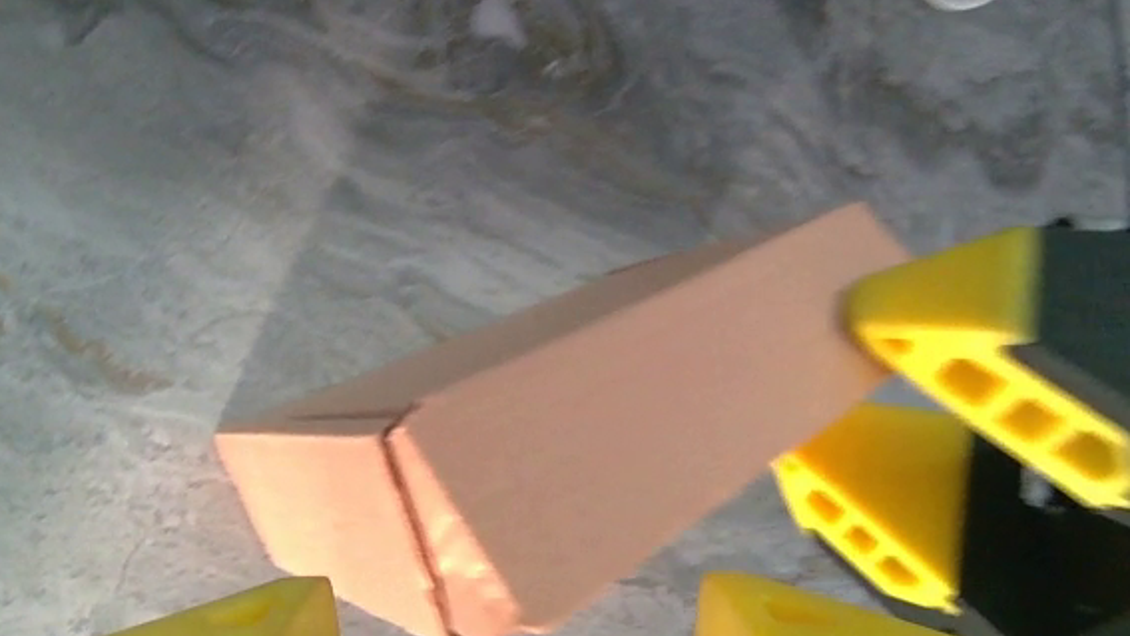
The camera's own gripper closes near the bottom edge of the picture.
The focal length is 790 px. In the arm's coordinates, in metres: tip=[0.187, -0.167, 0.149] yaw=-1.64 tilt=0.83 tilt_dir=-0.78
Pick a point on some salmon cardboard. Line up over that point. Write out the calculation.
Salmon cardboard: pixel (473, 487)
Spot straight below the gripper: (211, 519)
Offset right in the image ≈ 0.012 m
Offset up in the image ≈ 0.014 m
Image right, in the arm's axes = (cos(yaw), sin(yaw)) = (cos(-1.64), sin(-1.64)) = (-0.069, -0.998)
Image up, in the arm's axes = (-sin(yaw), cos(yaw)) = (0.998, -0.069)
Move = offset right × image right + offset up × image up = 0.012 × (-0.069, -0.998) + 0.014 × (0.998, -0.069) = (0.013, -0.013) m
Goal = tip + move = (0.187, -0.167) + (0.013, -0.013) = (0.200, -0.180) m
Distance to move = √(0.013² + (-0.013)²) = 0.018 m
Lined up before moving (within 0.02 m)? 0.018 < 0.02, so yes
